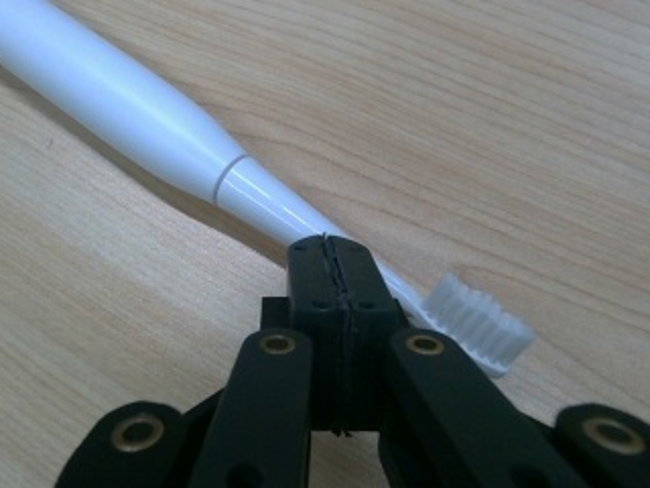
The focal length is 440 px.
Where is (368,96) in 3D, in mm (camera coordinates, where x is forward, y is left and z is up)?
(144, -14, 47)

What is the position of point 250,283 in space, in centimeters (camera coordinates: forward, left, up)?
(12.2, 2.1, -1.1)

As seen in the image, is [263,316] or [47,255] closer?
[263,316]

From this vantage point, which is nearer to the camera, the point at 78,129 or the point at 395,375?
the point at 395,375

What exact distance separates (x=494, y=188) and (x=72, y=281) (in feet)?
0.412

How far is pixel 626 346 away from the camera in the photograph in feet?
0.399

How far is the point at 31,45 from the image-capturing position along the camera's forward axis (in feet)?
0.409

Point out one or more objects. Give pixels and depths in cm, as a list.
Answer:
- white electric toothbrush [90,92]: 12.1 cm

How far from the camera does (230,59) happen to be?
0.146 m

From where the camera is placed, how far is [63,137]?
0.134m

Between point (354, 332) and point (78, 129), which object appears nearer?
point (354, 332)

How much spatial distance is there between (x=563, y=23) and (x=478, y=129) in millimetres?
53

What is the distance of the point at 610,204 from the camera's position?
0.441 ft

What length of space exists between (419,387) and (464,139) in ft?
0.323

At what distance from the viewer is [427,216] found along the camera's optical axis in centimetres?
13.1

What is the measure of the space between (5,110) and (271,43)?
91mm

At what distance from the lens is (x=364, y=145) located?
13.8 cm

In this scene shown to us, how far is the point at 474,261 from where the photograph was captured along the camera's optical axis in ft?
0.417
